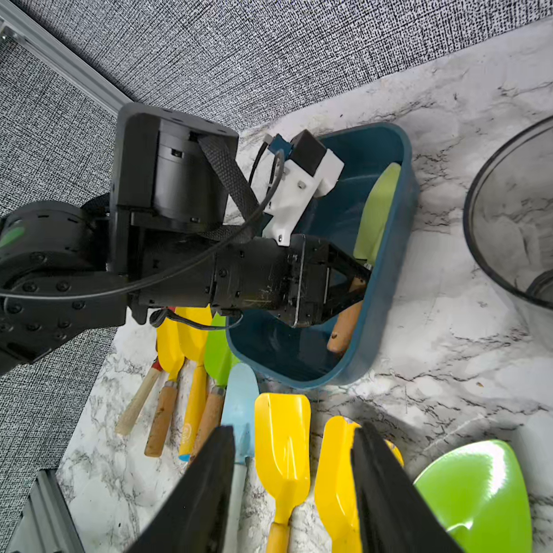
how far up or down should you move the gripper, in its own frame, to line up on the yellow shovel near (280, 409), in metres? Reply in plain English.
The TCP, moving up or down in gripper coordinates to center on the yellow shovel near (280, 409), needs to go 0.168 metres down.
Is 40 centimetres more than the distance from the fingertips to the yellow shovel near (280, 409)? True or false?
true
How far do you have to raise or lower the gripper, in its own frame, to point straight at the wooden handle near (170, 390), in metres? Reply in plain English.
The gripper's vertical error to the wooden handle near (170, 390), expressed in its own frame, is 0.256 metres down.
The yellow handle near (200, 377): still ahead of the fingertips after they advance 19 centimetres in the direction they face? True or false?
true
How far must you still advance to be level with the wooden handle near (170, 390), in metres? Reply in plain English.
Only counting the approach direction, the wooden handle near (170, 390) is forward of the fingertip plane by 0.260 metres.
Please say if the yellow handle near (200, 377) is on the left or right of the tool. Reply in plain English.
The side of the gripper that the yellow handle near (200, 377) is on is the left.
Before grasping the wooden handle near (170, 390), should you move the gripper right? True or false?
false
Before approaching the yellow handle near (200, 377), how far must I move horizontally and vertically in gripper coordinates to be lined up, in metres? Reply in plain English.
The in-plane displacement from the gripper axis to the yellow handle near (200, 377) amounts to 0.125 metres left and 0.219 metres down.
